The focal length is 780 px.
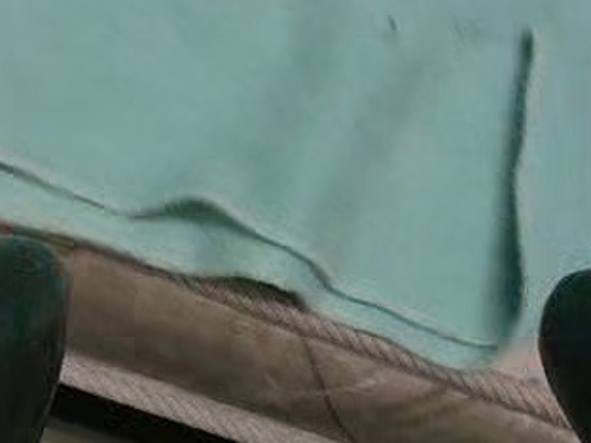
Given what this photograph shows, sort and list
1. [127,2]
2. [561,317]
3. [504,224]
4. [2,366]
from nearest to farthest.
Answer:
[2,366]
[561,317]
[127,2]
[504,224]

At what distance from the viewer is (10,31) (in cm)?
22.2

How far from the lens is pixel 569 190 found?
0.922 ft

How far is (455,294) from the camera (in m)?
0.258

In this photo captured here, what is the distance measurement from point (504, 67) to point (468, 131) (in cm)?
3.1

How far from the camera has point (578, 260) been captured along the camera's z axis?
0.278m

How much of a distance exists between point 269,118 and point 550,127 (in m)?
0.109

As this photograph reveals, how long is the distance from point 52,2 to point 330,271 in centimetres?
11.9

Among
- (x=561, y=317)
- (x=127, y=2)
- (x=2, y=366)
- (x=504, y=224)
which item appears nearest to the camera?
(x=2, y=366)

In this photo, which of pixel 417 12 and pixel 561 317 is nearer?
pixel 561 317

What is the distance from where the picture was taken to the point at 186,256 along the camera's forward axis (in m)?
0.229

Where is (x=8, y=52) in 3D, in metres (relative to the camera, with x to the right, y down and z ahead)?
(-0.085, -0.050, 0.221)

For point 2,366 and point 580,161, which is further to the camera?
point 580,161

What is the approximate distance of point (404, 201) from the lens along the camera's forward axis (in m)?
0.257

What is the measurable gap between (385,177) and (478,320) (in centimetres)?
5.8

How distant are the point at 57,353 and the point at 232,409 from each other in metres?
0.203

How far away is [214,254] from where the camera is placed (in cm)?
23.0

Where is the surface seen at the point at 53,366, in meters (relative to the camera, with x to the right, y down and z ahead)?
(-0.030, 0.018, 0.092)

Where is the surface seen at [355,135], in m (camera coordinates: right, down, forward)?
(0.020, -0.028, 0.254)

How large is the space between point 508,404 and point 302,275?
0.309 ft

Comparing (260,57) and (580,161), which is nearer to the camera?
(260,57)

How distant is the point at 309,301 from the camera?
0.241 meters

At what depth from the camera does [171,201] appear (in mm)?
227
